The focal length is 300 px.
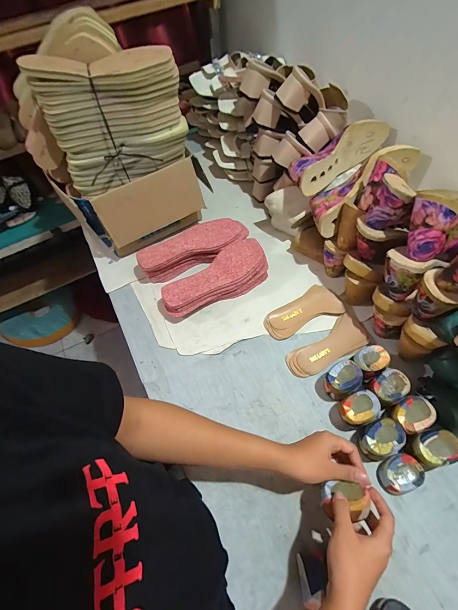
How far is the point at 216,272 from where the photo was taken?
2.104ft

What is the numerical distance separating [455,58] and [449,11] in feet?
0.211

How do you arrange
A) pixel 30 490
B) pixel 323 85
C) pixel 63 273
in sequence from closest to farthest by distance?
pixel 30 490
pixel 323 85
pixel 63 273

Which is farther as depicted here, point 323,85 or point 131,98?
point 323,85

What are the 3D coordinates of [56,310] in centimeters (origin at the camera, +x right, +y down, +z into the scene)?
(-85.4, 2.8, 150.6)

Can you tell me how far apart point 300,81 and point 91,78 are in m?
0.366

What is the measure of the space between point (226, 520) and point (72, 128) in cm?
69.3

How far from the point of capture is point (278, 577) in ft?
1.417

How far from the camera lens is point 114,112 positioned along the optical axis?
52.1 centimetres

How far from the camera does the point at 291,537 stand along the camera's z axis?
1.493ft

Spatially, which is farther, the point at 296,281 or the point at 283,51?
the point at 283,51

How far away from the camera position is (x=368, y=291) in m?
0.585

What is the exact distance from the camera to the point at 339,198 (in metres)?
0.590

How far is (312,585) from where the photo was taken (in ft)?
1.297

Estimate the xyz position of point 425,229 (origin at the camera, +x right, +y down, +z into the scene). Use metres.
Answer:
(0.283, -0.109, 0.436)

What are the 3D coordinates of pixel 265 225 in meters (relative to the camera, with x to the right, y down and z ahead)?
(0.095, -0.210, 0.797)

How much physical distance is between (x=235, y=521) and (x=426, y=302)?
444 mm

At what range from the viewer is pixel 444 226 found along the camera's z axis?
42.7cm

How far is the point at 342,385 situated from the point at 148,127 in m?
0.582

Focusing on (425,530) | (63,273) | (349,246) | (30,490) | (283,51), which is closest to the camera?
(30,490)

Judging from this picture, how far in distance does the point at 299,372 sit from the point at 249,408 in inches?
4.63

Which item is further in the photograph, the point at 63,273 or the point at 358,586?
the point at 63,273

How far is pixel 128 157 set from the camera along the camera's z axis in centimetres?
59.5
